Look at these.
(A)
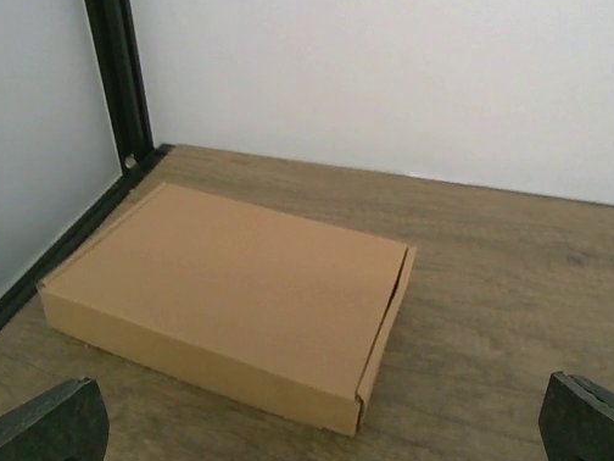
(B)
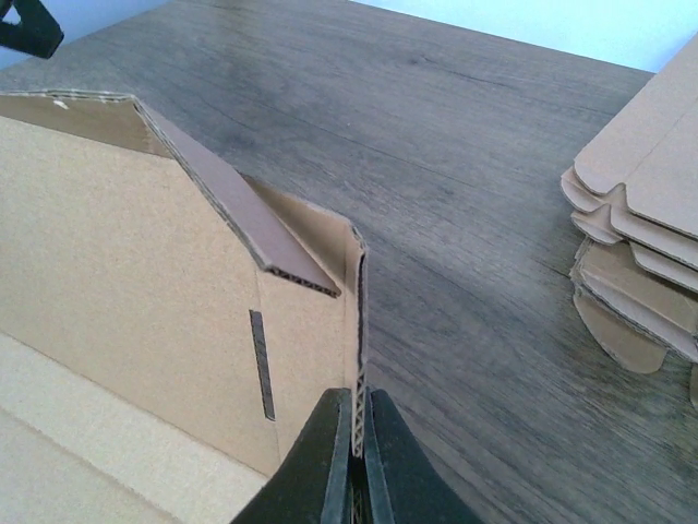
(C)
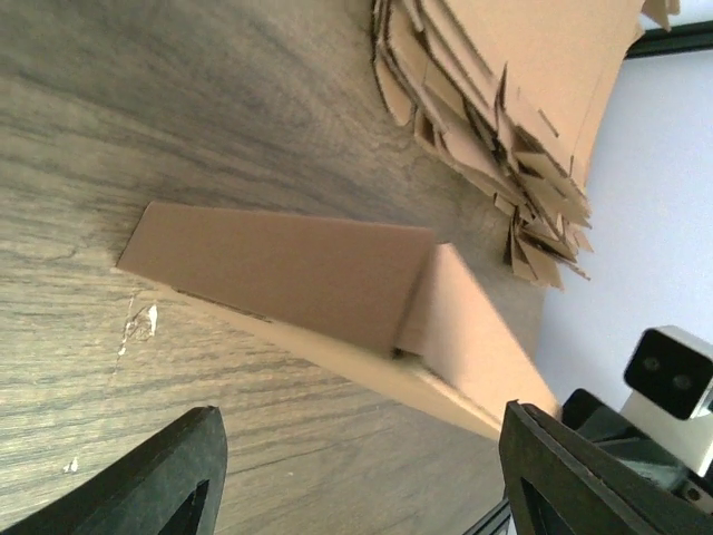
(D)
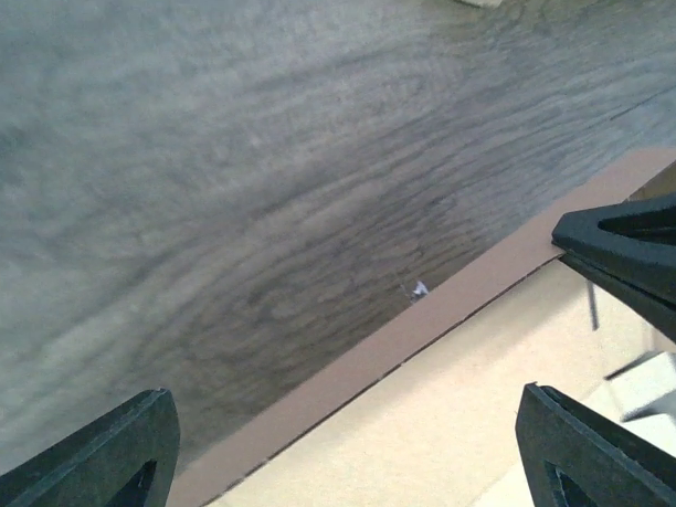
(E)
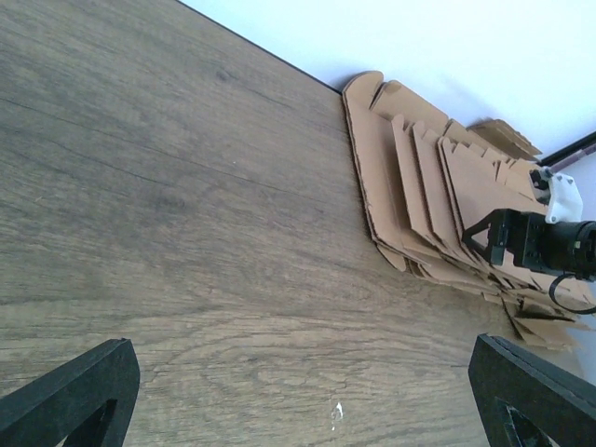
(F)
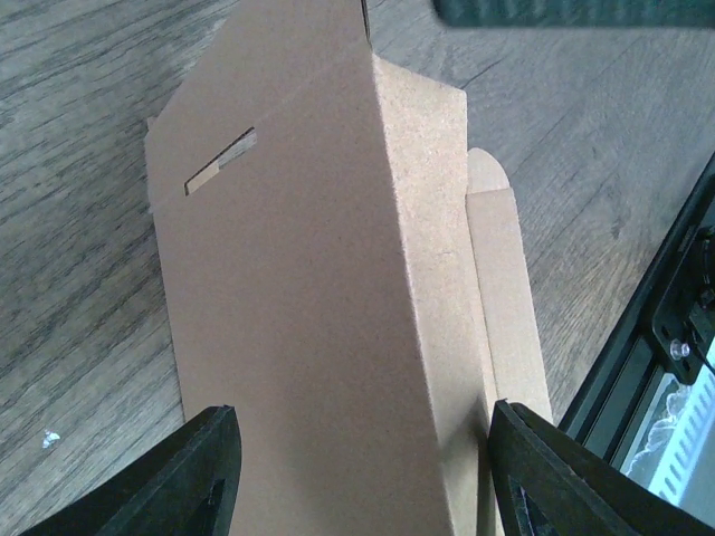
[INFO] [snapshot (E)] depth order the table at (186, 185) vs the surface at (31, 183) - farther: The table at (186, 185)
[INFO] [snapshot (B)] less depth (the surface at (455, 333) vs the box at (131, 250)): The box at (131, 250)
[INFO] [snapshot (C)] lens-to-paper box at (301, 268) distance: 121mm
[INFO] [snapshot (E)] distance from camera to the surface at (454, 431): 390mm
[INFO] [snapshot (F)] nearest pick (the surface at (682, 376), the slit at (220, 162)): The slit at (220, 162)
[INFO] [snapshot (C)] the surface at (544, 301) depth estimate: 720mm
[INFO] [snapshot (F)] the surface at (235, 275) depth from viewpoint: 123mm
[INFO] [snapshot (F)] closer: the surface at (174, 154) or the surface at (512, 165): The surface at (174, 154)
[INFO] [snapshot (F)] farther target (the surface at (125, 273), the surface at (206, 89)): The surface at (125, 273)
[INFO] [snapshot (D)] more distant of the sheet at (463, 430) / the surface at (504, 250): The sheet at (463, 430)
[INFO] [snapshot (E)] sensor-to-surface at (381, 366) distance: 367mm
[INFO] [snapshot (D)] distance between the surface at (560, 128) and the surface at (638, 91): 80mm
